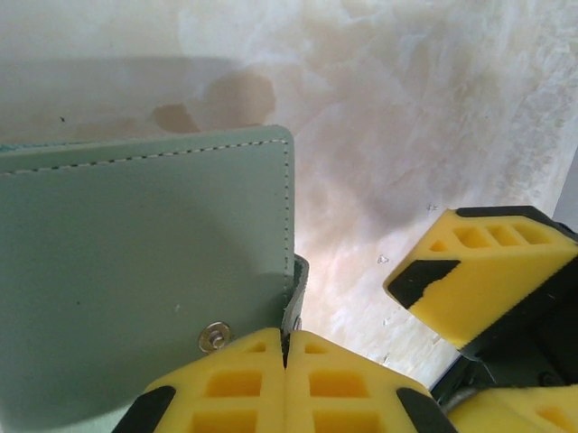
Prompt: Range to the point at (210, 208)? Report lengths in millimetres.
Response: 83 millimetres

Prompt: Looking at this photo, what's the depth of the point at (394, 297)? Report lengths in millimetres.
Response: 114 millimetres

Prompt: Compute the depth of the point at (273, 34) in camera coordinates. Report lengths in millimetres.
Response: 104 millimetres

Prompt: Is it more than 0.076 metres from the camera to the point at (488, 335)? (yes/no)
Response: yes

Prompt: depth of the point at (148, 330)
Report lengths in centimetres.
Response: 8.1 centimetres

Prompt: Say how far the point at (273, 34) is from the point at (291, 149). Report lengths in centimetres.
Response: 4.1 centimetres

